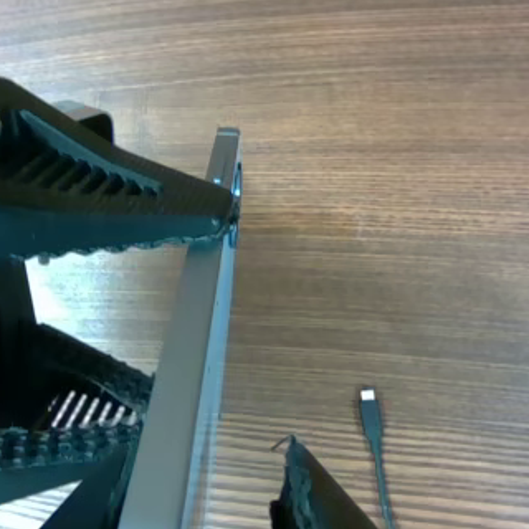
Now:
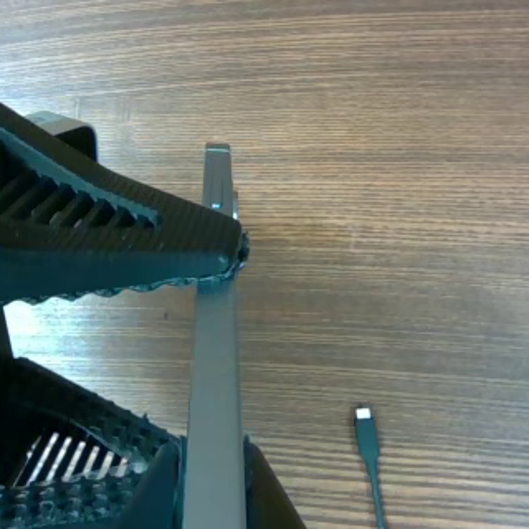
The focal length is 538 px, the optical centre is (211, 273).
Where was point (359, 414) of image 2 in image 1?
[364, 395]
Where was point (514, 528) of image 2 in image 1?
[514, 508]
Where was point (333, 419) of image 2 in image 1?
[338, 400]
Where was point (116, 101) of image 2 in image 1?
[134, 96]
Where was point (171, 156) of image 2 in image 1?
[185, 148]
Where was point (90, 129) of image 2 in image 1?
[107, 116]
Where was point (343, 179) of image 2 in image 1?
[350, 170]
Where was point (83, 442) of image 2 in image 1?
[97, 398]
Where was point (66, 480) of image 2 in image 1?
[83, 427]
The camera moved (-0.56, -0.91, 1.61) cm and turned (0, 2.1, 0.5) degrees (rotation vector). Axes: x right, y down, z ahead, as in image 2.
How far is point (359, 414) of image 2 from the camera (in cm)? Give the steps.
Same point in image 1: (364, 395)
Lens distortion: small
Corrected for the turn = (364, 395) rotated by (0, -2.1, -0.5) degrees = (344, 393)
Disparity in y = 393 - 414 = -21 px
Pixels from centre = 393 - 273 = 120 px
Depth = (focal length * move down - pixels from centre * move ahead) / disparity = (538 * (-0.91) - 120 * 1.61) / (-21) = (-489.58 - 193.2) / (-21) = -682.78 / (-21) = 32.5 cm
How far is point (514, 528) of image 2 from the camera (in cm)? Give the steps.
Same point in image 1: (514, 508)
Lens distortion: small
Corrected for the turn = (514, 508) rotated by (0, -2.1, -0.5) degrees = (491, 501)
Disparity in y = 501 - 528 = -27 px
Pixels from centre = 501 - 273 = 228 px
Depth = (focal length * move down - pixels from centre * move ahead) / disparity = (538 * (-0.91) - 228 * 1.61) / (-27) = (-489.58 - 367.08) / (-27) = -856.66 / (-27) = 31.7 cm
